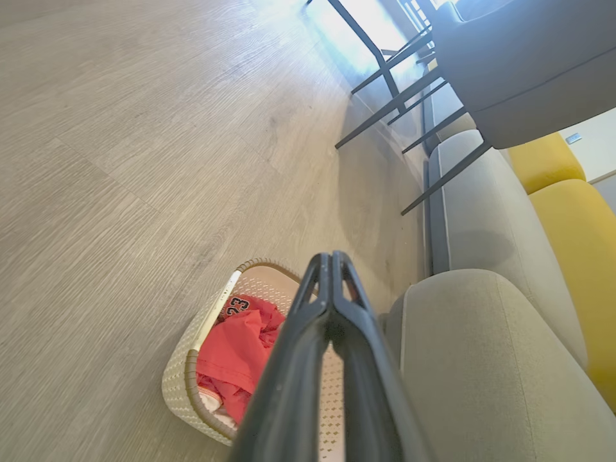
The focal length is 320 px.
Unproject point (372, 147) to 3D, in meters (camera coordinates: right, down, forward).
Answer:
(0.279, -0.362, 1.339)

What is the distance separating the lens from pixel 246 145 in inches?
31.99

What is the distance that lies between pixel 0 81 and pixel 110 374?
0.480m

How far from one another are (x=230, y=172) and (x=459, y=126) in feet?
5.065

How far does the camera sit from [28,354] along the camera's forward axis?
1.257 ft

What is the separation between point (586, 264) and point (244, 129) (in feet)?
5.655

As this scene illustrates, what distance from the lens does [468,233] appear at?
1140 mm

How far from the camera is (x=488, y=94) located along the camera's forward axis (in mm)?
870

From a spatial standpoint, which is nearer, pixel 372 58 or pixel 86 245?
pixel 86 245

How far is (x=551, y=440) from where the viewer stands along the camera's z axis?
0.451 metres

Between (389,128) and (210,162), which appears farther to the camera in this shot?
(389,128)

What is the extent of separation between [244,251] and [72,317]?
0.301m

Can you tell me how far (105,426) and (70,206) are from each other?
12.05 inches

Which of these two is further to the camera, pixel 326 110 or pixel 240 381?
pixel 326 110

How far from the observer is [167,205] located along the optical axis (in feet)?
1.965

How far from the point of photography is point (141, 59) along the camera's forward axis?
0.706 metres

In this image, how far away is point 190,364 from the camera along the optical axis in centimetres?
35.5

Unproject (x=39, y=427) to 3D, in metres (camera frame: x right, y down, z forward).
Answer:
(-0.296, 0.216, 0.363)

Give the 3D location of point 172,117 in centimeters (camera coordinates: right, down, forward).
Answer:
(-29.0, -24.5, 69.6)

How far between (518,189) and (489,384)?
126.9 centimetres

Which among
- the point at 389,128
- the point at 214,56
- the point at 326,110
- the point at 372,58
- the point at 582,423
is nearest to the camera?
the point at 582,423

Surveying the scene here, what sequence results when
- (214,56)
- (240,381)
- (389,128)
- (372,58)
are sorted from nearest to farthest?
(240,381) < (214,56) < (389,128) < (372,58)

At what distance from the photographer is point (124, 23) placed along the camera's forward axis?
0.717m
